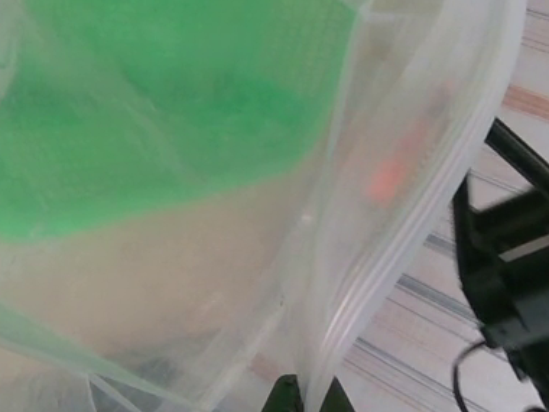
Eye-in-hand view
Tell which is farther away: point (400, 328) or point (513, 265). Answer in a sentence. Point (400, 328), it's more distant.
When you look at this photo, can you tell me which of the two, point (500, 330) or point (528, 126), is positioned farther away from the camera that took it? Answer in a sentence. Point (528, 126) is farther.
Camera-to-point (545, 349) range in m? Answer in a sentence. I'd say 0.260 meters.
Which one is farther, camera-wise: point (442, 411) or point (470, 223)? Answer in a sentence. The more distant is point (442, 411).
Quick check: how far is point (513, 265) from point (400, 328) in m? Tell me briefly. 0.594 meters or so.
